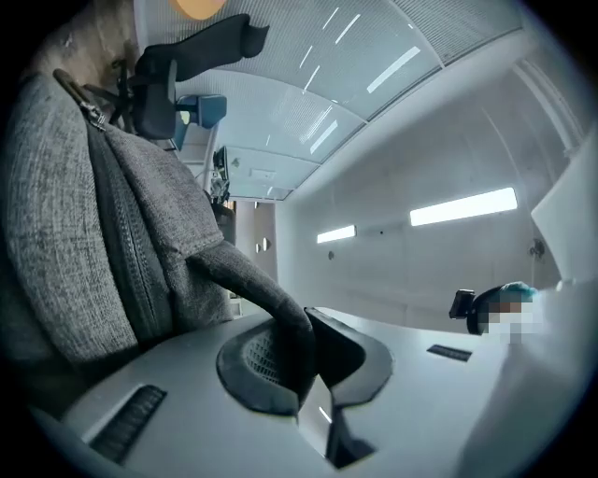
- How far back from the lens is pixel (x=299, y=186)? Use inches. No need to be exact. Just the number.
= 124
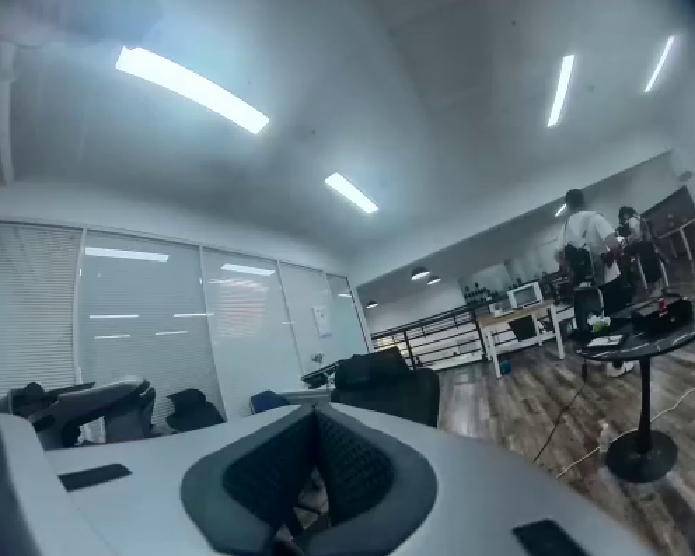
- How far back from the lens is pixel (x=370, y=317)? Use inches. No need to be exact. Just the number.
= 150
